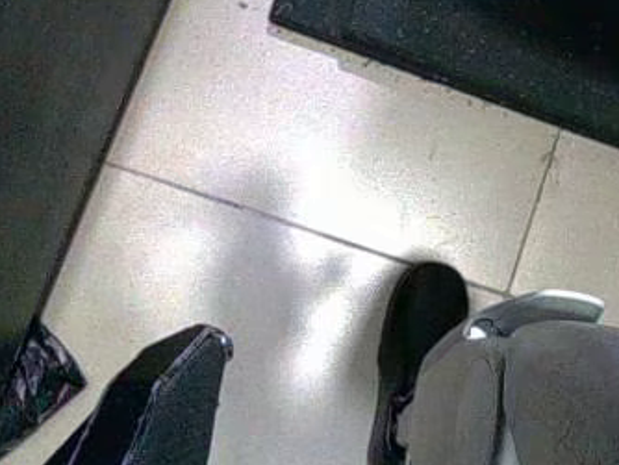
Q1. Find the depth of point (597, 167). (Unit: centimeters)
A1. 65.0

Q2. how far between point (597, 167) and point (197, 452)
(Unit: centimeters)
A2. 61.9

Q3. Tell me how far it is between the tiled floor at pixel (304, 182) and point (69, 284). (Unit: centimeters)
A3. 22.2

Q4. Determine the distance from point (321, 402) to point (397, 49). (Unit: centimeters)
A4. 31.4

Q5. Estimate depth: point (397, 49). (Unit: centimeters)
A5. 64.1

